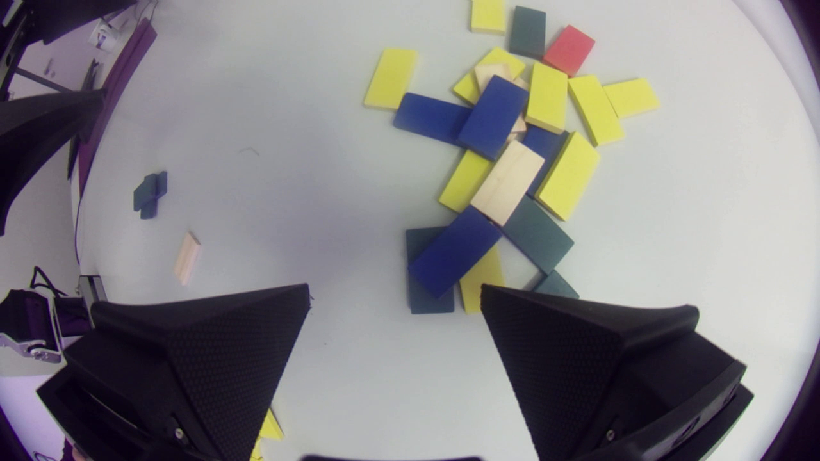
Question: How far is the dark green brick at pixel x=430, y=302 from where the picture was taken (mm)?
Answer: Roughly 137 mm.

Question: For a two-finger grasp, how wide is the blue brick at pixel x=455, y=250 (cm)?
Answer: Roughly 2.1 cm.

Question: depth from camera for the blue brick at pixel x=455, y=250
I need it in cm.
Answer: Roughly 13.1 cm.

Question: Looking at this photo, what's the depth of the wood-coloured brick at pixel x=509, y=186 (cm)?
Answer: Roughly 12.9 cm.

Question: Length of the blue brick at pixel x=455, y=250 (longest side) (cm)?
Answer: Roughly 4.3 cm.

